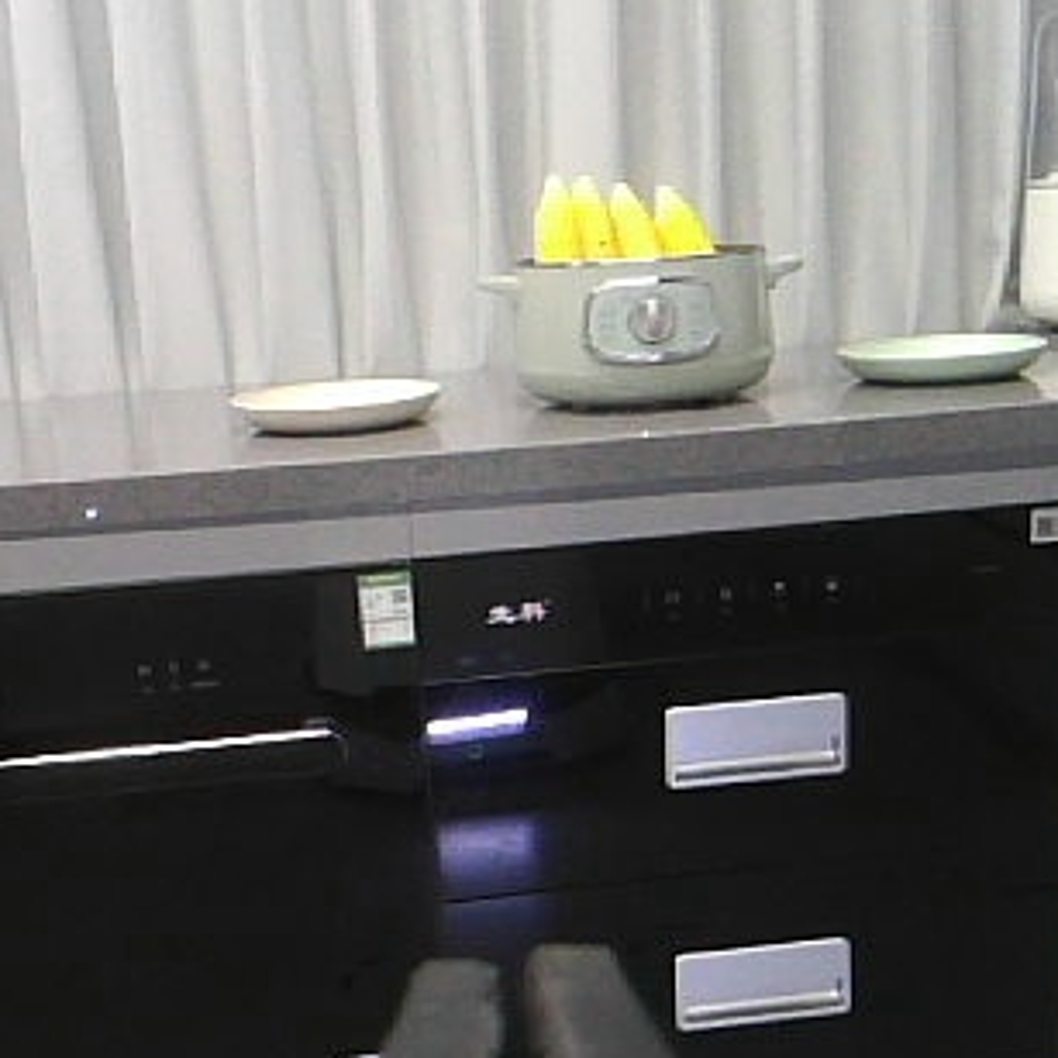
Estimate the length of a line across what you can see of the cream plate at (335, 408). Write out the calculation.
Actual size ≈ 18.0 cm
Opposite edges: (232, 408), (432, 408)
Size in the image = 432 − 232 = 200 px
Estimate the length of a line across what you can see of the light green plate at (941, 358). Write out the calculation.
Actual size ≈ 18.0 cm
Opposite edges: (839, 358), (1039, 358)
Size in the image = 1039 − 839 = 200 px
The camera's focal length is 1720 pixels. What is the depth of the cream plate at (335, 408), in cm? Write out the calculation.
Distance = focal length × actual size / size in the image = 1720 × 18.0 / 200 = 154.8 cm
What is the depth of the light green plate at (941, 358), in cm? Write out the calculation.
Distance = focal length × actual size / size in the image = 1720 × 18.0 / 200 = 154.8 cm
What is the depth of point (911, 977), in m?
1.602
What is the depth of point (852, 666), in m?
1.510
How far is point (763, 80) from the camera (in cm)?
199.0
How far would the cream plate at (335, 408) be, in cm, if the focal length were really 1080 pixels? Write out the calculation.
Distance = focal length × actual size / size in the image = 1080 × 18.0 / 200 = 97.2 cm
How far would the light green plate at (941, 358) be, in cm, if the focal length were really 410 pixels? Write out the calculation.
Distance = focal length × actual size / size in the image = 410 × 18.0 / 200 = 36.9 cm
